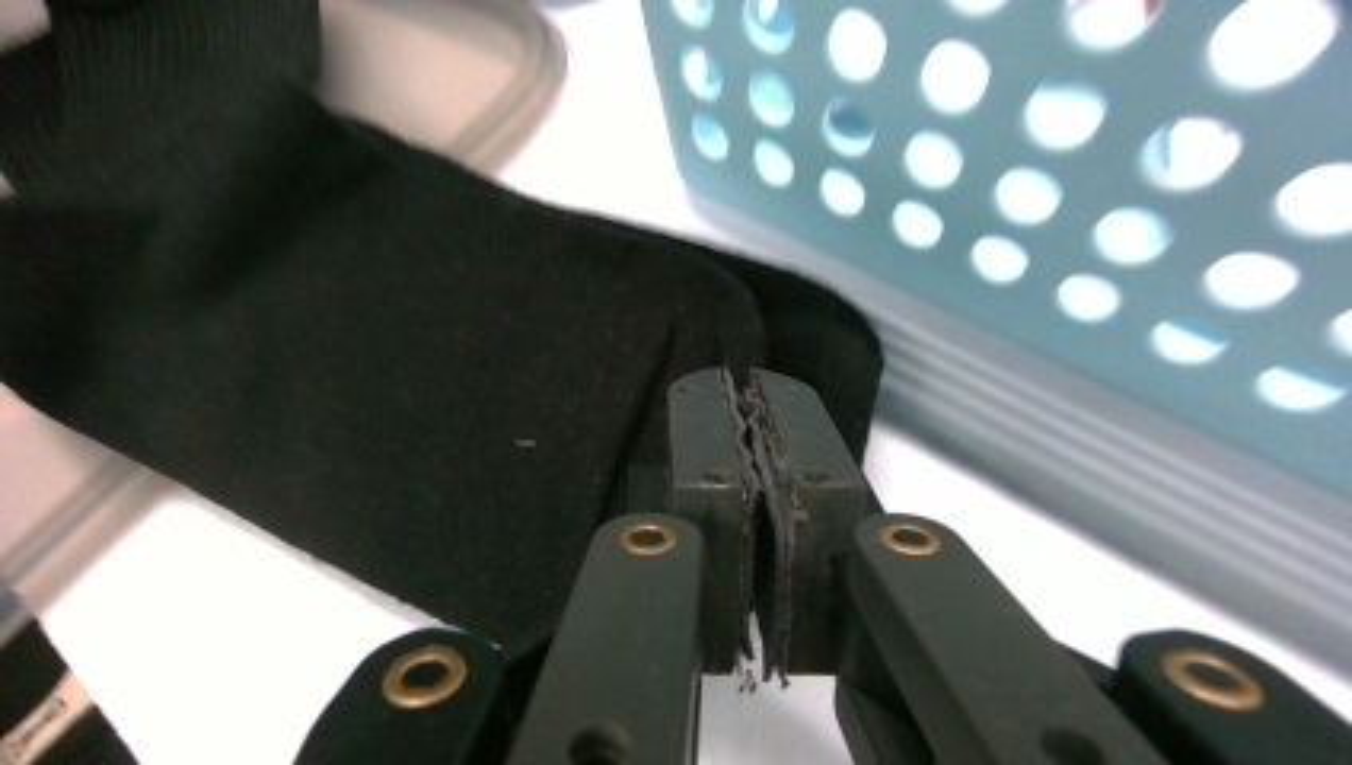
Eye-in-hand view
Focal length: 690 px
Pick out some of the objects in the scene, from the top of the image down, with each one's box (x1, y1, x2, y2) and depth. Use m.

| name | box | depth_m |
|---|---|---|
| light blue plastic basket | [644, 0, 1352, 669] | 0.091 |
| black cloth | [0, 0, 880, 660] | 0.136 |
| white plastic tray | [0, 0, 564, 609] | 0.190 |

